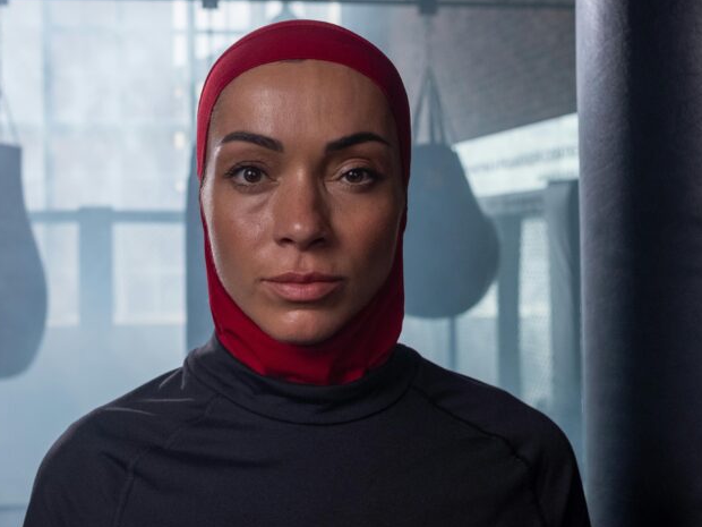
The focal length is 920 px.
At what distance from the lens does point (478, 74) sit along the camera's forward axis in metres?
5.88

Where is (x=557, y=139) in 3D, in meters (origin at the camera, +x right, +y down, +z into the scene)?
(1.08, -0.65, 4.96)

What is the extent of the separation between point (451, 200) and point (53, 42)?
20.2 ft

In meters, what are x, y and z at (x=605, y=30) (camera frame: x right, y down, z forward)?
(0.25, -0.23, 0.92)

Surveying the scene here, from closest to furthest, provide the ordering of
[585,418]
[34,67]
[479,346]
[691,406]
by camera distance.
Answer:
[691,406]
[585,418]
[479,346]
[34,67]

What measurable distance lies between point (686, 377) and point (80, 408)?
760 centimetres

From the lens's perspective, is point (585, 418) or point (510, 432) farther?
point (585, 418)

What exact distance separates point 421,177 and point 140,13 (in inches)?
224

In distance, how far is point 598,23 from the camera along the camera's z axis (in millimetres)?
933

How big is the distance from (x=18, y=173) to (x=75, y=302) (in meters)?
5.41

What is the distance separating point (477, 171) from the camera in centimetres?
602

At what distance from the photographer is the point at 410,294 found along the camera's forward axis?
17.2 ft

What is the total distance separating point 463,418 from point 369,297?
14cm

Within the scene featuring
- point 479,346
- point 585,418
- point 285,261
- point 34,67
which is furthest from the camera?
point 34,67

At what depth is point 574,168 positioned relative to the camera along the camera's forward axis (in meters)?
4.95

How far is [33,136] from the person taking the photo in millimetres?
8677

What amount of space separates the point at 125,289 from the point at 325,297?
8.52m

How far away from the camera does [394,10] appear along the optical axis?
744 cm

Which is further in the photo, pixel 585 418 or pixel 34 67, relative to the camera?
pixel 34 67

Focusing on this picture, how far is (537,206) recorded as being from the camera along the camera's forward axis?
5142 millimetres

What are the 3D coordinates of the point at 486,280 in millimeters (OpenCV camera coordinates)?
(674, 87, 4662)

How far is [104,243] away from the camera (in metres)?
7.22
